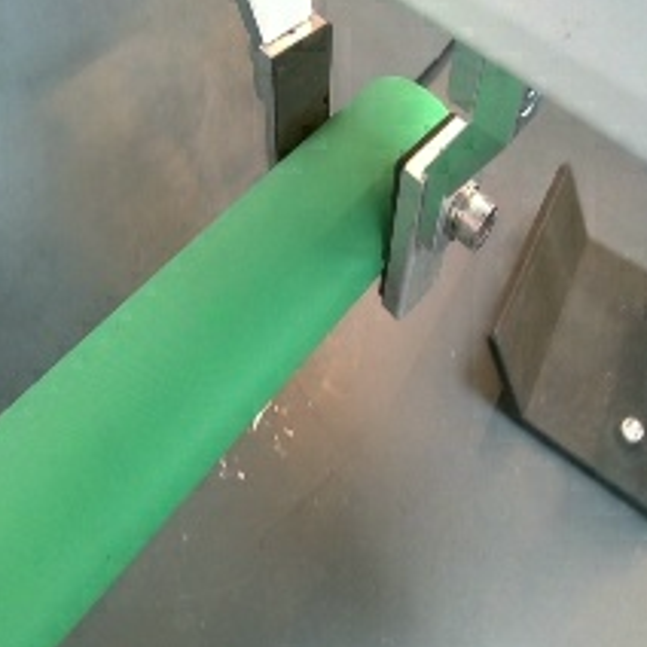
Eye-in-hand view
| the point at (x=502, y=227) depth from viewpoint | 31.0 cm |
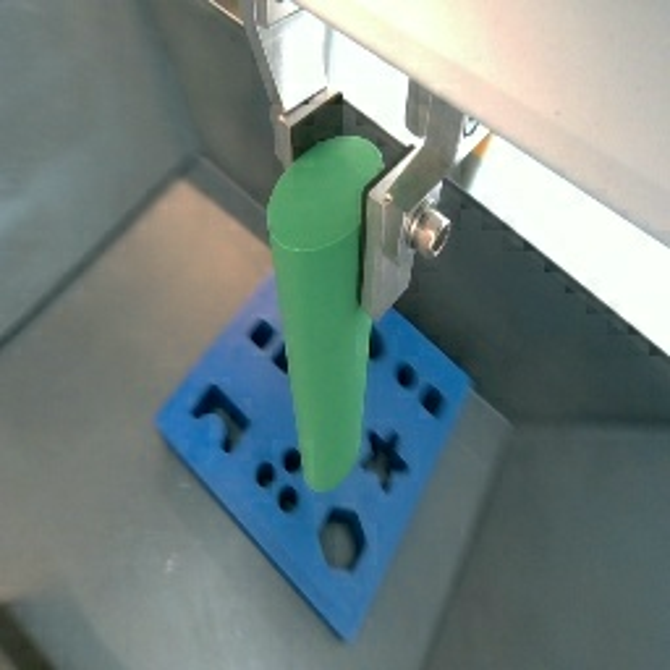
| the point at (x=268, y=24) depth from viewpoint | 11.5 cm |
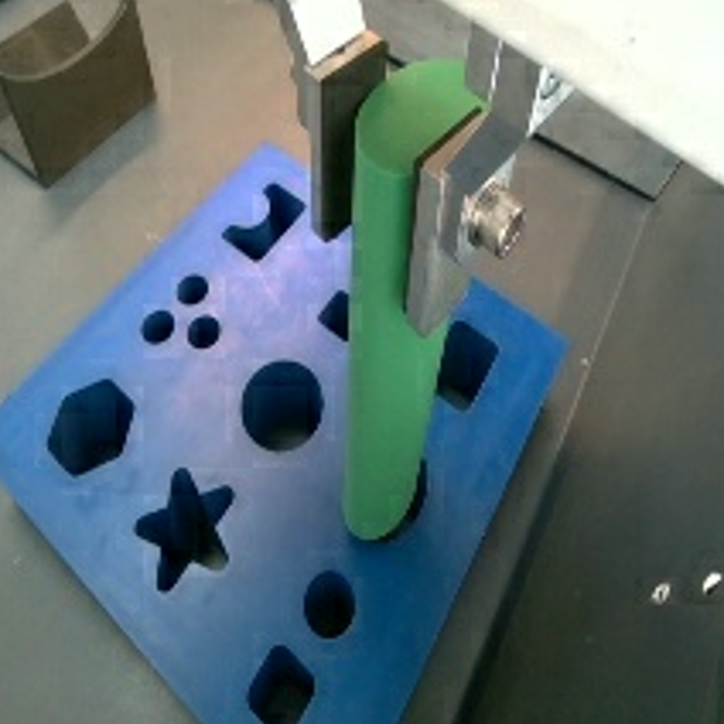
| the point at (x=677, y=230) depth from viewpoint | 35.1 cm |
